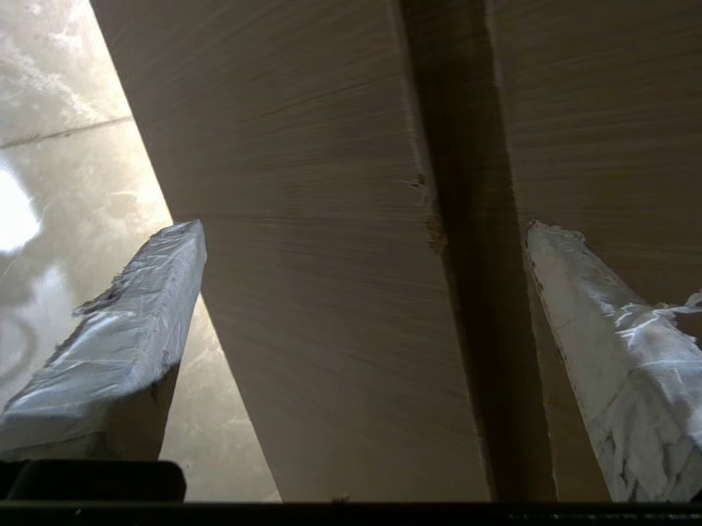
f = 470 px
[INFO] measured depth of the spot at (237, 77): 0.213m
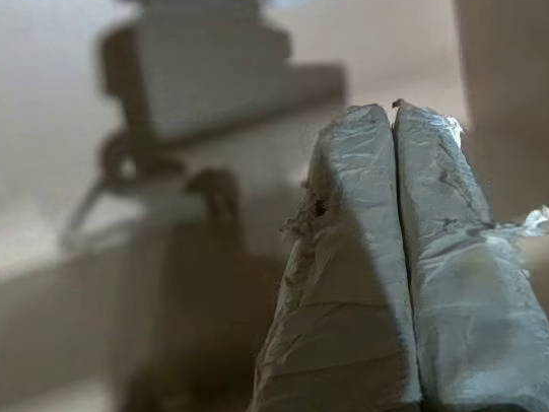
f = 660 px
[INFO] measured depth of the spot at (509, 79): 0.312m
